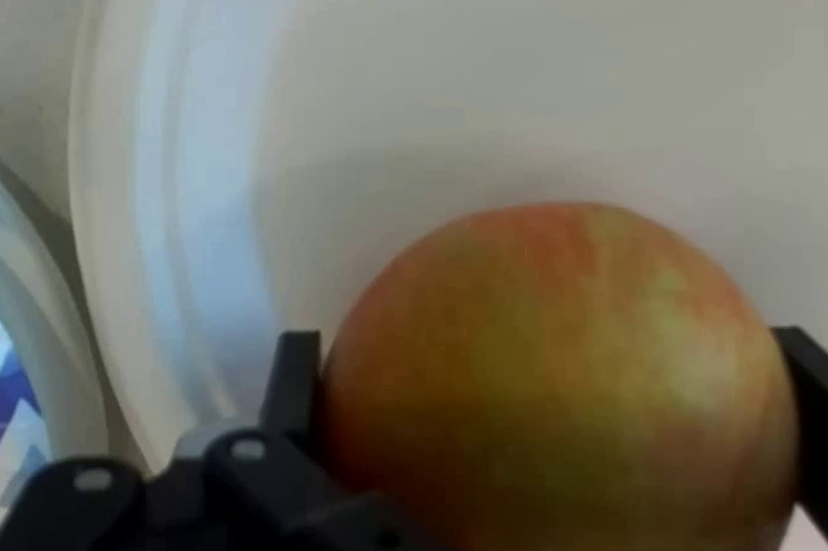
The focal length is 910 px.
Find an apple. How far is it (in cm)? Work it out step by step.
Location: (556, 402)
Edge pixels: (319, 397), (788, 378)
Size in the image = √((788 − 319)² + (397 − 378)²) = 469 px
True size ≈ 6.8 cm
Distance from the camera = focal length × true size / size in the image = 910 × 6.8 / 469 = 13.2 cm
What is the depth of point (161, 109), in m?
0.16
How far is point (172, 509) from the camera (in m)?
0.12
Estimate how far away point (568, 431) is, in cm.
12.0
